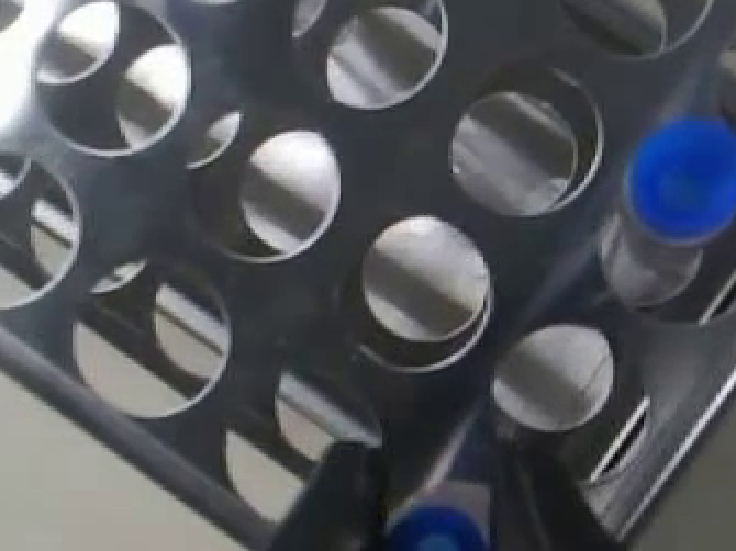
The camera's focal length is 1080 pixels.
[request] please estimate depth for point column 168, row 402
[reply] 6.2 in.
[request] Depth estimate for point column 495, row 426, please.
[reply] 5.8 in.
[request] Please report the distance between the lens and point column 732, row 108.
[reply] 5.7 in.
